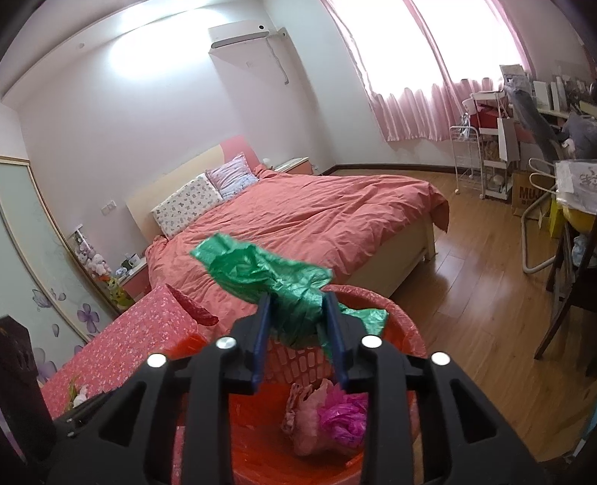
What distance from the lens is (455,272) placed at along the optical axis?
107.1 centimetres

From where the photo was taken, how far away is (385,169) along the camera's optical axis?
2660 millimetres

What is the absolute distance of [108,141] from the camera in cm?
170.8

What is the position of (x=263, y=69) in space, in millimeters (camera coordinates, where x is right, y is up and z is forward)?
(-455, 2286, 2432)

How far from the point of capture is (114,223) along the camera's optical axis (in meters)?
1.947

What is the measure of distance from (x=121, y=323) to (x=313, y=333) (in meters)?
0.622

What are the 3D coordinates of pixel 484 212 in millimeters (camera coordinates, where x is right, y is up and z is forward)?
(1372, 218, 1307)

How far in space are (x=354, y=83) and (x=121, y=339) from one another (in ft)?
9.687

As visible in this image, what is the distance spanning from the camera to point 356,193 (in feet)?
3.803

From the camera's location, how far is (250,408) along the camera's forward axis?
29.0cm

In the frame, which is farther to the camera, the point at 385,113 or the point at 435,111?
the point at 385,113

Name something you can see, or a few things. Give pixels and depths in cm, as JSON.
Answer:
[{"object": "green bag", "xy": [261, 271], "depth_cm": 12.5}]

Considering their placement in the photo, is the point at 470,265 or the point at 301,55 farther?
the point at 301,55

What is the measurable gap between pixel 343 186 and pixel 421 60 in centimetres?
156.0

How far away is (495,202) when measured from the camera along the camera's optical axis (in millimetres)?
1321

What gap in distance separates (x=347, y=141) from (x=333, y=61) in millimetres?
1119

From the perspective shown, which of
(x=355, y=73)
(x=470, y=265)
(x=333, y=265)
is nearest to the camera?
(x=333, y=265)

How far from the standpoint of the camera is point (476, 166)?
1610 millimetres
